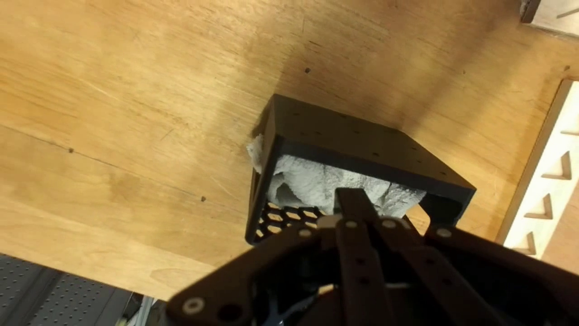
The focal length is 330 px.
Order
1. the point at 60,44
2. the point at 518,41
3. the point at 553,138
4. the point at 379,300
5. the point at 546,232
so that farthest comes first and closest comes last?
the point at 546,232 → the point at 553,138 → the point at 518,41 → the point at 60,44 → the point at 379,300

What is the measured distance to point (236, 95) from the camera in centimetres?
31.2

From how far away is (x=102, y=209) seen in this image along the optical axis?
350 mm

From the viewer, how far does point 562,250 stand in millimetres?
403

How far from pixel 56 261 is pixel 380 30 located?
0.42 meters

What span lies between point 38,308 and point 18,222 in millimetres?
711

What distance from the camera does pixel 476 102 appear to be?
32.8 cm

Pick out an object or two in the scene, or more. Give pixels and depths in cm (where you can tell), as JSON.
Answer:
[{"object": "black basket", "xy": [362, 141], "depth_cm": 24.0}, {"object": "white towel", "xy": [308, 178]}]

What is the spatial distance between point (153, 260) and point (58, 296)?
31.15 inches

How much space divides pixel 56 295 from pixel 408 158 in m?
1.08

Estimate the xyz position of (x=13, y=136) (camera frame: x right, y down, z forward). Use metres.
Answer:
(-0.263, -0.027, 0.316)

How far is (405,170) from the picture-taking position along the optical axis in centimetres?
20.0

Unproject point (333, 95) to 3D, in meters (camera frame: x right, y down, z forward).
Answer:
(0.041, -0.067, 0.317)

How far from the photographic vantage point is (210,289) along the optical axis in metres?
0.09

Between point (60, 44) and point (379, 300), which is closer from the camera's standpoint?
point (379, 300)

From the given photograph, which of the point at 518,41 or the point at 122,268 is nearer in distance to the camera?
the point at 518,41

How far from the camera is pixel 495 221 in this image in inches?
15.07

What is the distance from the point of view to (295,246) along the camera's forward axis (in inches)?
4.26
